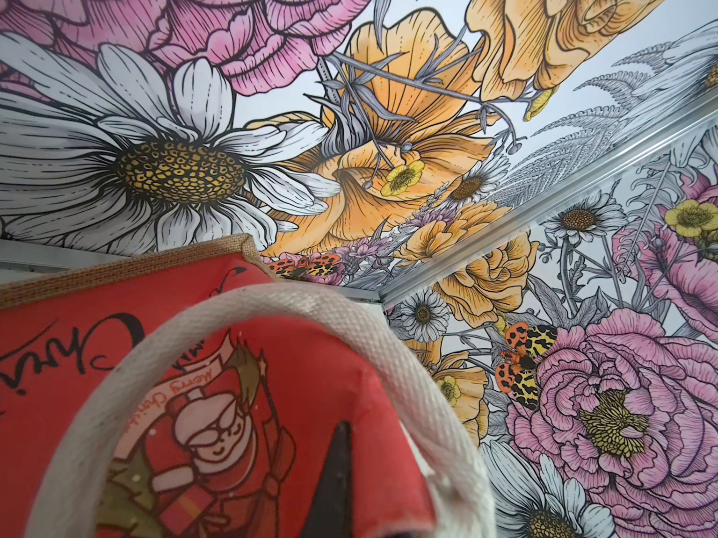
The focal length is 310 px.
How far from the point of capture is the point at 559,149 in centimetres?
50.3

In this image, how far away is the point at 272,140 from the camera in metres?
0.290

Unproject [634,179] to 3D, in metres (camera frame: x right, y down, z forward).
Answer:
(0.497, -0.152, 0.567)

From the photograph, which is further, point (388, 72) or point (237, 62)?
point (388, 72)

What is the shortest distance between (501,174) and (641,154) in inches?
10.76

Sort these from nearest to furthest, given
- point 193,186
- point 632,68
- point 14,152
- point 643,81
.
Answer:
point 14,152
point 193,186
point 632,68
point 643,81

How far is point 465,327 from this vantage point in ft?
2.322

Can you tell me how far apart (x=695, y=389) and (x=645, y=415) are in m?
0.078

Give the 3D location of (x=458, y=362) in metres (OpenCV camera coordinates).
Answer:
(0.221, 0.196, 0.708)

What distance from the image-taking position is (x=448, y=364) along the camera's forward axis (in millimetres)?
718

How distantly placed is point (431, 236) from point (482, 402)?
34.8cm

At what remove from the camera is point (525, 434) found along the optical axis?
622 mm

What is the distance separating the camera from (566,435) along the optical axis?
58.5 centimetres

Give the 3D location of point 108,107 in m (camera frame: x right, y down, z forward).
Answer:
(-0.175, -0.106, 0.217)

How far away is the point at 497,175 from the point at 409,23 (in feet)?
1.056

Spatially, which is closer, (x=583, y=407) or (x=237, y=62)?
(x=237, y=62)

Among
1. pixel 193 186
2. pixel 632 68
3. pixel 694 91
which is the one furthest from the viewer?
pixel 694 91

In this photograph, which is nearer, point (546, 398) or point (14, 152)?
point (14, 152)

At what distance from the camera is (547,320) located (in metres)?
0.623

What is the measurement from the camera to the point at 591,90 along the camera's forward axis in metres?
0.404

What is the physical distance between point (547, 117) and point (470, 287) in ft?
1.212

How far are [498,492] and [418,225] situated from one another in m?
0.523

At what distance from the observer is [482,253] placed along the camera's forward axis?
70.0 centimetres
